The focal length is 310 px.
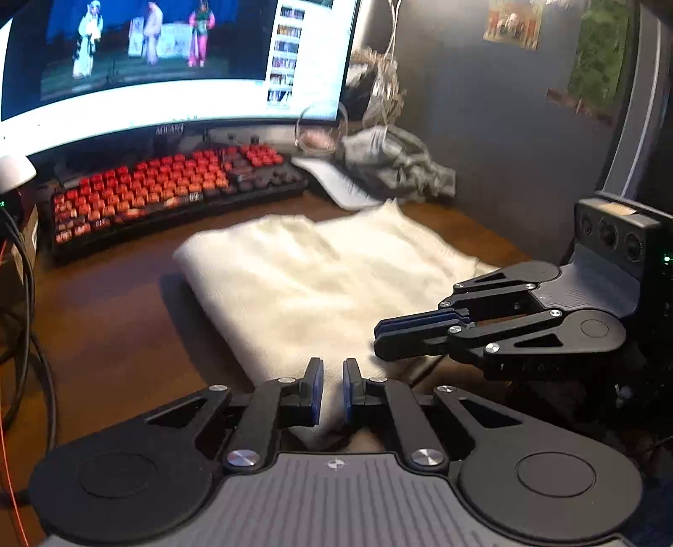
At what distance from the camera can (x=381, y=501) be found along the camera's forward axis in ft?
0.160

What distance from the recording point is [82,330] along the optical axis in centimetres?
18.7

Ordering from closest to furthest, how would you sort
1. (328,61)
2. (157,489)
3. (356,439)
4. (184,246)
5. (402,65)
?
1. (157,489)
2. (356,439)
3. (184,246)
4. (328,61)
5. (402,65)

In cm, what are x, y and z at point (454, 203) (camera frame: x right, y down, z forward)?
(21.9, -17.1, 54.2)

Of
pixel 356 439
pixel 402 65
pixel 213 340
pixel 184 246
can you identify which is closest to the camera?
pixel 356 439

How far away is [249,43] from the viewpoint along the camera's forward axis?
13.00 inches

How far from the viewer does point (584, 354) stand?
0.369 feet

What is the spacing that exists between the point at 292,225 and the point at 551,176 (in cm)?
41.4

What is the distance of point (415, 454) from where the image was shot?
62 mm

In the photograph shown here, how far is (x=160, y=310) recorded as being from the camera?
225 millimetres

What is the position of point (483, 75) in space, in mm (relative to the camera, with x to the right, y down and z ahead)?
(252, -379, 399)

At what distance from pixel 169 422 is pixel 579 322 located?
0.610ft

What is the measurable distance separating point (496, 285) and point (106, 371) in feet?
0.908

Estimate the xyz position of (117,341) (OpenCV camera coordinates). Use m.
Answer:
(-0.164, 0.035, 0.191)

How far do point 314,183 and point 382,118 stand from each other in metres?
0.208

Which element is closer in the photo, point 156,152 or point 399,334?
point 399,334

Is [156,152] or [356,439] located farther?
[156,152]

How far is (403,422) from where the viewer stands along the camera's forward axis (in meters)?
0.077

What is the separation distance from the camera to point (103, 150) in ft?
0.957

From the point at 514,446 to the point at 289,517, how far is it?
0.173 feet

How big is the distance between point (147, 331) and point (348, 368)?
166 mm

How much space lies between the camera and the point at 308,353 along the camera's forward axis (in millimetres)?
184

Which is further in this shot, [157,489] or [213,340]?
[213,340]
